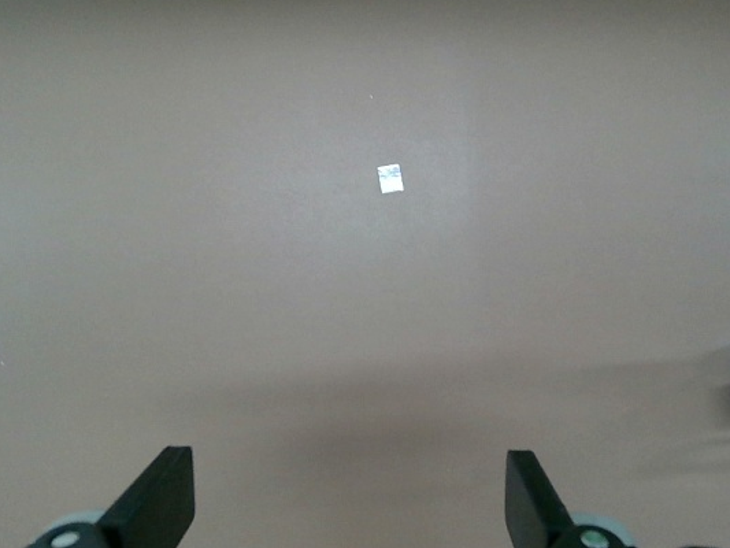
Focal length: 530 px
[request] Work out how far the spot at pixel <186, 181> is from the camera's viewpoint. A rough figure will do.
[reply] about 0.59 meters
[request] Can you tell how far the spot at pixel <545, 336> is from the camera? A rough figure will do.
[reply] about 0.59 meters
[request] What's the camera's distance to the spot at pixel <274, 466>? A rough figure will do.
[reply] about 0.60 meters
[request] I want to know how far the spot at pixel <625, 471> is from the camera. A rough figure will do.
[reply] about 0.59 meters
